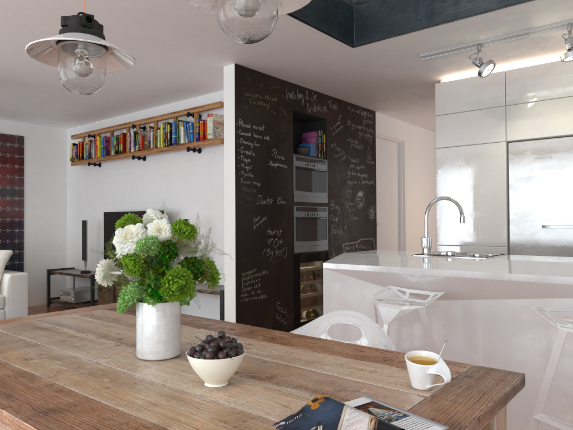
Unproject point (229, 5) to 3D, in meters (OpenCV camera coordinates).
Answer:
(-0.14, -0.52, 1.22)

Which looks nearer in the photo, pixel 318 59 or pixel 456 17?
pixel 456 17

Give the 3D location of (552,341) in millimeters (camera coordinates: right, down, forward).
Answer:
(1288, 613, 2401)

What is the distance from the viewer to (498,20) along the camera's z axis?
3.41 m

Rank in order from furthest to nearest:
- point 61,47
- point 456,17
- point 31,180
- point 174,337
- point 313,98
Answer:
point 31,180 > point 313,98 > point 456,17 > point 61,47 > point 174,337

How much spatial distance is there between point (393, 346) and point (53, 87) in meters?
4.42

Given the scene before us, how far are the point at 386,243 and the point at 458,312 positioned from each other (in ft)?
12.6

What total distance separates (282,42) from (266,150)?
1074 millimetres

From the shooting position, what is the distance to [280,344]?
1636 mm

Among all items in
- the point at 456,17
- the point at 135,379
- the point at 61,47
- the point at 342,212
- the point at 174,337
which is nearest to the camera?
the point at 135,379

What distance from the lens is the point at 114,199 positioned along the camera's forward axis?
21.1ft

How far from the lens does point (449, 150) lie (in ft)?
15.2

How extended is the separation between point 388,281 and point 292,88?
8.56ft

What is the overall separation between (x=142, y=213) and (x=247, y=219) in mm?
1863

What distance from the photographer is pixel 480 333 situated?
2646 millimetres

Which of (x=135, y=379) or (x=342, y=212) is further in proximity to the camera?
(x=342, y=212)

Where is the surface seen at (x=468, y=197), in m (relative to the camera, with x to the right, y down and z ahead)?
(1.65, -0.16, 4.52)

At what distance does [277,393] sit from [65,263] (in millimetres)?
6817

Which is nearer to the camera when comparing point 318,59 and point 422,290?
point 422,290

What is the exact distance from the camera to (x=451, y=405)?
3.55 feet

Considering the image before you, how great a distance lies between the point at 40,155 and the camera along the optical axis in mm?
6929

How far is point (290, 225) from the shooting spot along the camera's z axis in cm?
485

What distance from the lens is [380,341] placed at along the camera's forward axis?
2172 millimetres
